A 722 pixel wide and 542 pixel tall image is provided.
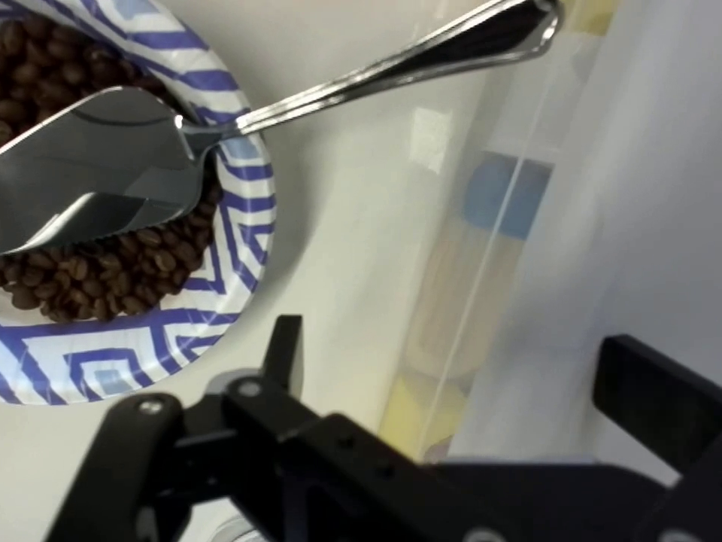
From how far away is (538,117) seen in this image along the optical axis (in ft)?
0.798

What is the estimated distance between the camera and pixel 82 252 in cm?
20.2

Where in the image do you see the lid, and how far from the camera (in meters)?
[687,195], 0.151 meters

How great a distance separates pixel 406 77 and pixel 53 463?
244mm

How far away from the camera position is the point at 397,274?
259mm

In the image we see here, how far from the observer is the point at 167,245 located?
21.0 centimetres

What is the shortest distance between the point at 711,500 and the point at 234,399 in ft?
0.267

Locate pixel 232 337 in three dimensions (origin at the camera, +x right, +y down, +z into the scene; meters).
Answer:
(-0.059, 0.031, 0.252)

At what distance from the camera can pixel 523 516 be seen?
0.084m

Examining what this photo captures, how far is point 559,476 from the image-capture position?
0.093 metres

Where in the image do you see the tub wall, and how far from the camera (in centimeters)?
(499, 248), 26.7 centimeters

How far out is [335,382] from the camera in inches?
10.83

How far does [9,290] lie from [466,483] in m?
0.194

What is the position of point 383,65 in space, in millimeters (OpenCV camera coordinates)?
(6, -55, 148)

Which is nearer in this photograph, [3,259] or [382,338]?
[3,259]

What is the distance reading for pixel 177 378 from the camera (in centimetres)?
25.4

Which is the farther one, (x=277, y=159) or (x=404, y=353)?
(x=404, y=353)

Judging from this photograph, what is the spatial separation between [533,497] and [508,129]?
18.6 centimetres

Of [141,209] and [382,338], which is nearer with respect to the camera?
[141,209]

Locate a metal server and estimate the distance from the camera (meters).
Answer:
(85,173), 0.179 meters
